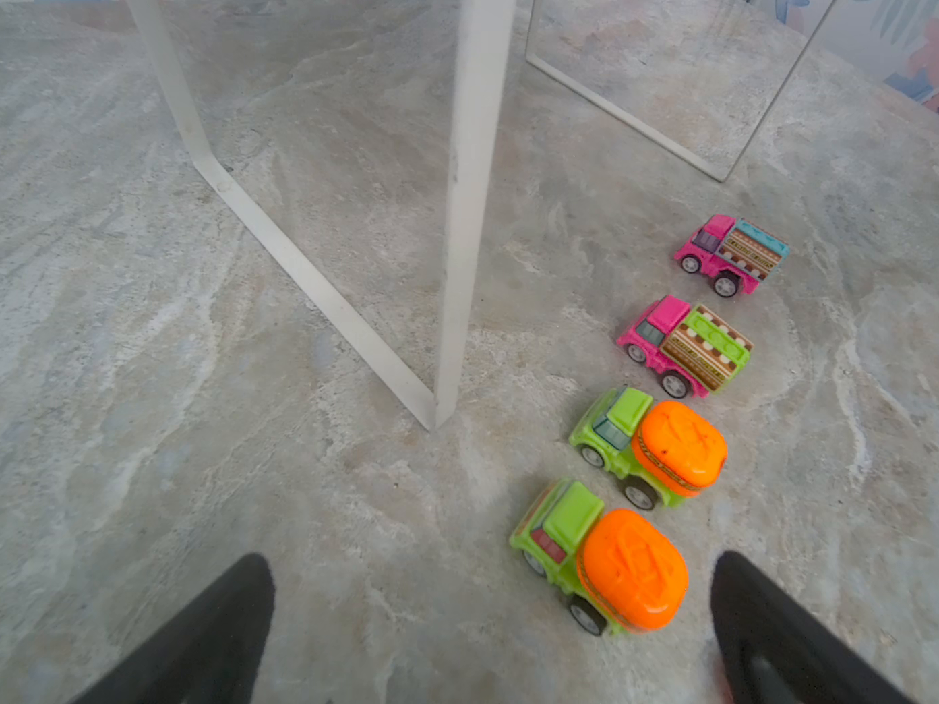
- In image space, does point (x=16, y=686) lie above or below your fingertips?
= Below.
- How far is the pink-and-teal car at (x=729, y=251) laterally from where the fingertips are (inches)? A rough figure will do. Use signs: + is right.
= +5
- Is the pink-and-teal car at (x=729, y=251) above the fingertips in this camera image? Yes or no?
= Yes.
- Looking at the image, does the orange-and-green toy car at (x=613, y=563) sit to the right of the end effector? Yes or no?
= Yes.
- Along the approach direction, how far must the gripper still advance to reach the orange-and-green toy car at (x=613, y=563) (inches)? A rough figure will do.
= 1
